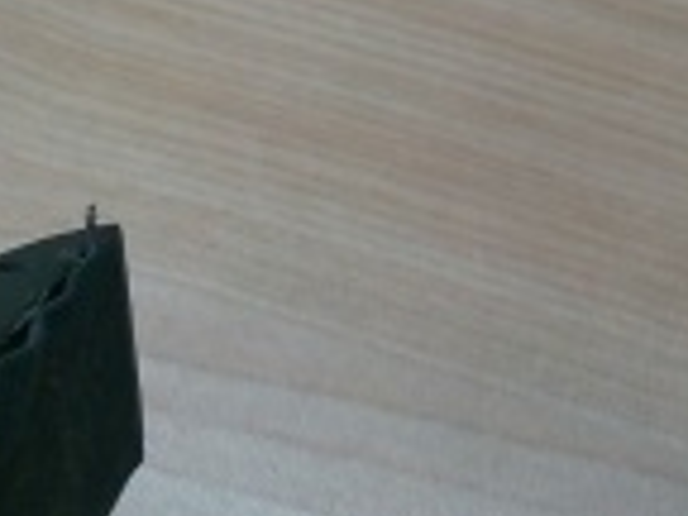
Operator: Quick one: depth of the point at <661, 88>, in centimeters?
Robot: About 16.6 centimeters.
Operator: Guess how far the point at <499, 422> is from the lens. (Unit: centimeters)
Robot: About 14.3 centimeters.
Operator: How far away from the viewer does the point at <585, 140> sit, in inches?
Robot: About 6.4 inches.
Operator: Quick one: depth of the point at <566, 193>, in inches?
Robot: About 6.2 inches.
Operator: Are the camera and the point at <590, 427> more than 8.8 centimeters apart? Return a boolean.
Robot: True
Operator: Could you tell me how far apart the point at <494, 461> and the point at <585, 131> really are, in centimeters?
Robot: About 5.6 centimeters.
